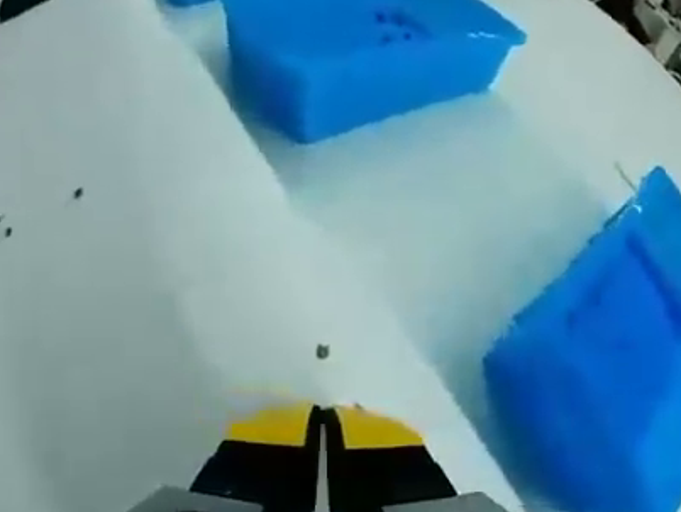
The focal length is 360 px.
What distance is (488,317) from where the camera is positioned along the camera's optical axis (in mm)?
149

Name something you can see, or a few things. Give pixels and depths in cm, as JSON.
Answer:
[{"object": "white table", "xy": [77, 338], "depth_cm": 11.7}]

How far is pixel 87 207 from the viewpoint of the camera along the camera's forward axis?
142mm

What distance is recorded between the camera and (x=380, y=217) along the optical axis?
0.163 meters

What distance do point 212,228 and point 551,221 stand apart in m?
0.179

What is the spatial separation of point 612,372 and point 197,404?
7.83 inches

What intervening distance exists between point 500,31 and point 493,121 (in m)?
0.063

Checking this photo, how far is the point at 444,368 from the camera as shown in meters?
0.137

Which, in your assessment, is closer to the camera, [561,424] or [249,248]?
[561,424]

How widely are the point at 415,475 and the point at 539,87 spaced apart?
0.298m

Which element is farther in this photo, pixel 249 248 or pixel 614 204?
pixel 614 204

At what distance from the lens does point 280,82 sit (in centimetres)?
15.5

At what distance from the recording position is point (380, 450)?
0.263 ft

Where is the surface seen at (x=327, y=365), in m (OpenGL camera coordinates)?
(-0.005, -0.042, -0.132)

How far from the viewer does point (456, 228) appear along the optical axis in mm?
167

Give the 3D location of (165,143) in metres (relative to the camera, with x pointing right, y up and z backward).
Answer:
(-0.091, 0.058, -0.165)

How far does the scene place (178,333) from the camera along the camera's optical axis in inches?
5.02

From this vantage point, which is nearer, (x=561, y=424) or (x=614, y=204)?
(x=561, y=424)
